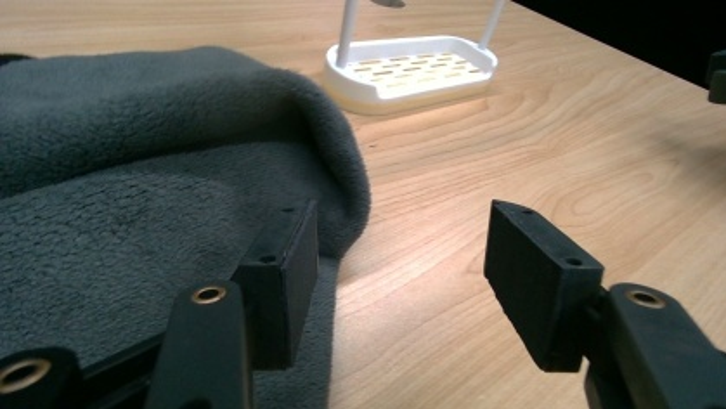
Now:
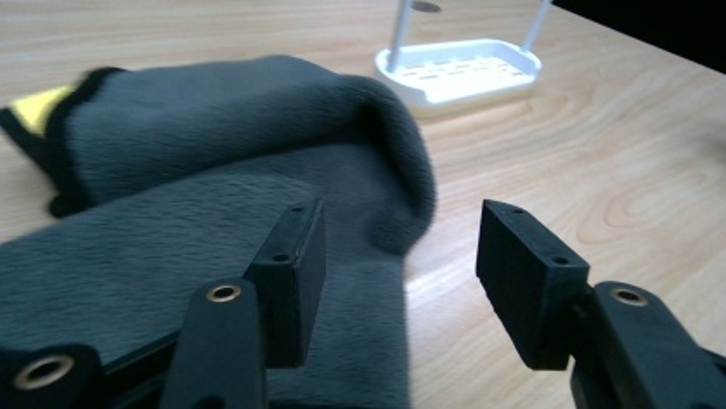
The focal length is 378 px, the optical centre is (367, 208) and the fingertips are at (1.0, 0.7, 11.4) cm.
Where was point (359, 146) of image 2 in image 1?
[285, 144]
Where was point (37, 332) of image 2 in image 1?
out of view
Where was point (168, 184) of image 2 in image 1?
[51, 186]
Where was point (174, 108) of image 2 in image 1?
[69, 100]
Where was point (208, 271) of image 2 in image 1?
[94, 281]
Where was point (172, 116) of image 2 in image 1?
[60, 110]
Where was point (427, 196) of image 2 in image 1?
[359, 197]
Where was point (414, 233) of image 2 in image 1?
[348, 235]
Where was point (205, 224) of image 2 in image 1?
[93, 229]
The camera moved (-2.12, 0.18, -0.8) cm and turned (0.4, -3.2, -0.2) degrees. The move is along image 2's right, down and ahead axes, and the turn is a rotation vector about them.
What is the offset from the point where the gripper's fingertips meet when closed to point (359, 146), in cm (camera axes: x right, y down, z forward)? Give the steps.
Same point in image 1: (285, 144)
Lens distortion: small
Without the rotation = (285, 144) rotated by (-0.4, 3.2, 0.2) degrees = (307, 147)
Disparity in x = 307 - 359 = -52 px
Pixels from centre = 307 - 367 = -60 px
Depth = (focal length * move right - pixels from centre * move ahead) / disparity = (378 * (-2.12) - (-60) * (-0.8)) / (-52) = (-801.36 - 48) / (-52) = -849.36 / (-52) = 16.3 cm
Right of the camera = (x - centre x) * depth / focal length = (359 - 367) * 16.3 / 378 = -0.3 cm
Down from the camera = (y - centre y) * depth / focal length = (146 - 208) * 16.3 / 378 = -2.7 cm
From the fingertips = (right, down, depth) - fingertips = (-0.3, -2.7, 16.3) - (1.0, 0.7, 11.4) = (-1.3, -3.4, 4.9) cm
Is that point where the fingertips would close? no
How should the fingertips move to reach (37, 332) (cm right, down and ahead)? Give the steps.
Same point in image 1: out of view, so can't triangulate
Estimated depth: about 10.1 cm
Right of the camera = (x - centre x) * depth / focal length = (37 - 367) * 10.1 / 378 = -8.8 cm
Down from the camera = (y - centre y) * depth / focal length = (332 - 208) * 10.1 / 378 = 3.3 cm
From the fingertips = (right, down, depth) - fingertips = (-8.8, 3.3, 10.1) - (1.0, 0.7, 11.4) = (-9.8, 2.6, -1.3) cm
Is that point where the fingertips would close? no
